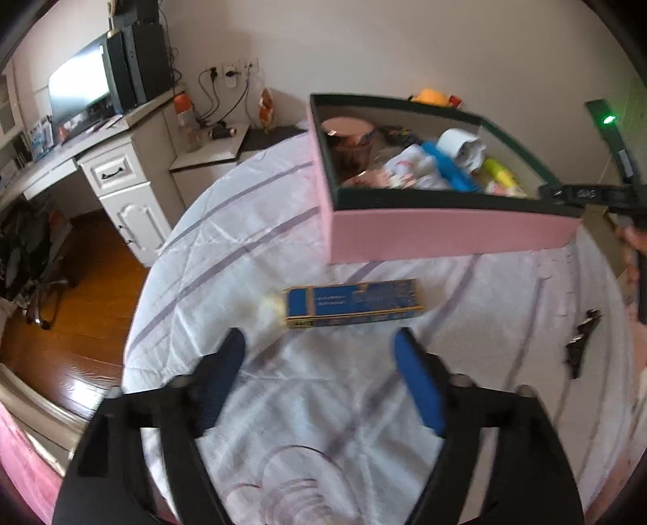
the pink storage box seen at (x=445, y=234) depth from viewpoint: 6 in
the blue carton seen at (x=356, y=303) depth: 5 in
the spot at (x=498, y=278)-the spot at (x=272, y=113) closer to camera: the spot at (x=498, y=278)
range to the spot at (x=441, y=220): 6 in
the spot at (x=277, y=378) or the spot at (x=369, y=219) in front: the spot at (x=277, y=378)
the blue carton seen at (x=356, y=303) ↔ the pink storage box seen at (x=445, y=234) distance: 3 in
